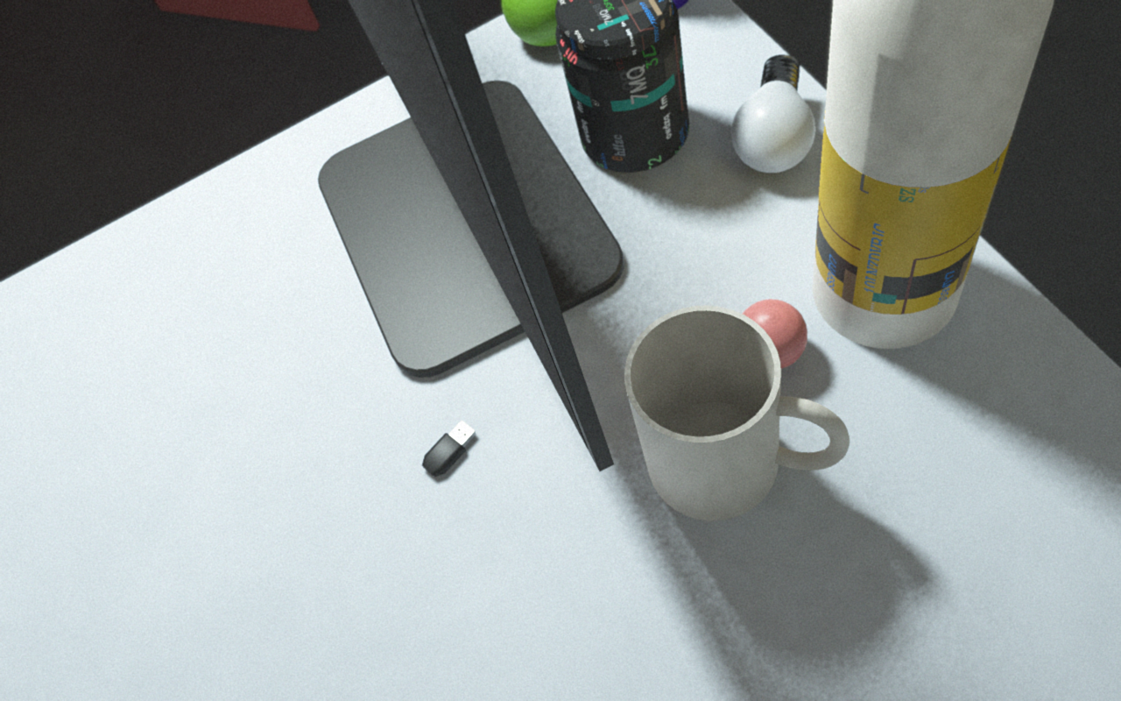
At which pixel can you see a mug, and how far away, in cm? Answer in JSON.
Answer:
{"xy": [715, 395], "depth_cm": 57.9}

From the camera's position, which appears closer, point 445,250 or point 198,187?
point 445,250

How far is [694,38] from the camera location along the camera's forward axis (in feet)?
2.44

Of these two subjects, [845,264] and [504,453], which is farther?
[504,453]

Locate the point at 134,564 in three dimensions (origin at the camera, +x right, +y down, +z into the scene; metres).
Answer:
(-0.268, 0.135, 0.609)

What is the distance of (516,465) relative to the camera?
1.951ft

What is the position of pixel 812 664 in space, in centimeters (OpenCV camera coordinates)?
(13.2, 16.4, 50.7)

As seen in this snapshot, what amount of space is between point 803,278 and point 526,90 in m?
0.27

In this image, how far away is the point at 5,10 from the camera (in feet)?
6.46

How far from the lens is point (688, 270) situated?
64.2 centimetres

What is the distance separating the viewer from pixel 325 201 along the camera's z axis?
0.72 m

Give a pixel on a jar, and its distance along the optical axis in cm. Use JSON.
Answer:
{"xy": [624, 80], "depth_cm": 60.7}

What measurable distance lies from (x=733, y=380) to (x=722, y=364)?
0.055 feet

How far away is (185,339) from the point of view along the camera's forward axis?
0.69 m

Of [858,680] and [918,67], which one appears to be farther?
[858,680]

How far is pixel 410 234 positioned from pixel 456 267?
49 mm

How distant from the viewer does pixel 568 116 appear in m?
0.73

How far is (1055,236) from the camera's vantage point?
1.28m

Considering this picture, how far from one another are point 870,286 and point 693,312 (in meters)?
0.11
